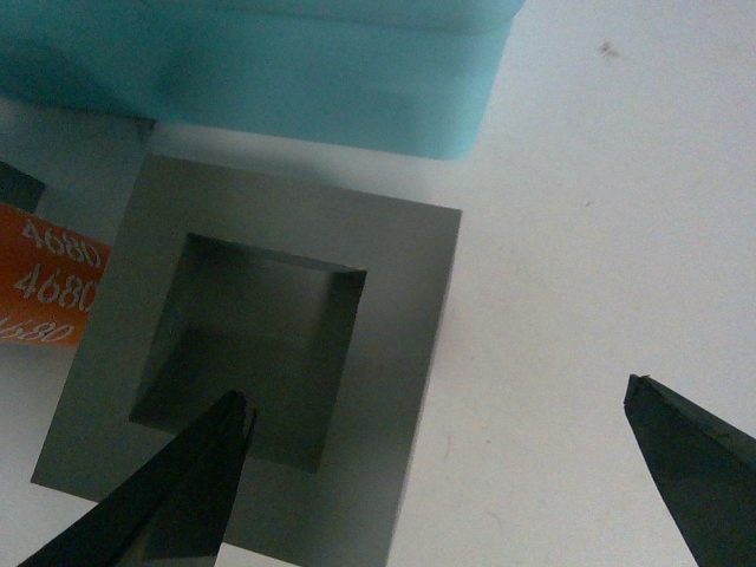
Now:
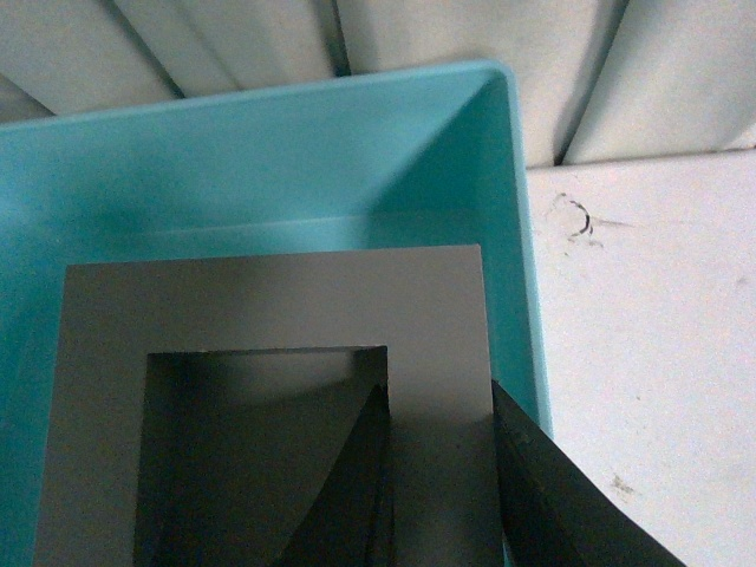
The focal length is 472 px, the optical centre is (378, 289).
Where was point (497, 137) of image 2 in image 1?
out of view
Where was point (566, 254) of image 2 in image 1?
out of view
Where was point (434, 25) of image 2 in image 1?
out of view
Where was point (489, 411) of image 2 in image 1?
on the gripper
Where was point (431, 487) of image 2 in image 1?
moved
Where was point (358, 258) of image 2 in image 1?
moved
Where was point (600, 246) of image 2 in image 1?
out of view
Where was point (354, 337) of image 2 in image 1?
moved
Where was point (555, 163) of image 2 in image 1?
out of view
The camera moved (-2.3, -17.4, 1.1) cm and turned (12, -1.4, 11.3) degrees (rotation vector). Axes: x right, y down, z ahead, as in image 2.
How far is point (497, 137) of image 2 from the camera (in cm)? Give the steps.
Match in image 1: out of view, so can't triangulate
Depth by eye ~ 19.7 cm
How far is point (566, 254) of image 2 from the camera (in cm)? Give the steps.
Match in image 1: out of view, so can't triangulate
Depth by eye ~ 26.0 cm
